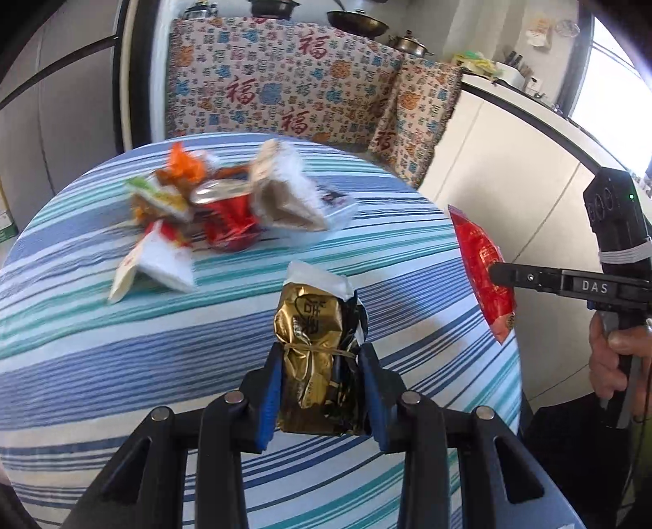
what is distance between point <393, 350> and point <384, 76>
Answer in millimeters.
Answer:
1120 millimeters
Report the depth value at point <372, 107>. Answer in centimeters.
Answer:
96.0 centimeters
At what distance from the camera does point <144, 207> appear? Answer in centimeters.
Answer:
18.4 centimeters
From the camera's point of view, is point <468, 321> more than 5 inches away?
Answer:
yes
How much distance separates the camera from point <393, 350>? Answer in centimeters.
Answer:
19.1 centimeters
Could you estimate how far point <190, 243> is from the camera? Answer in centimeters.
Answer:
21.2 centimeters
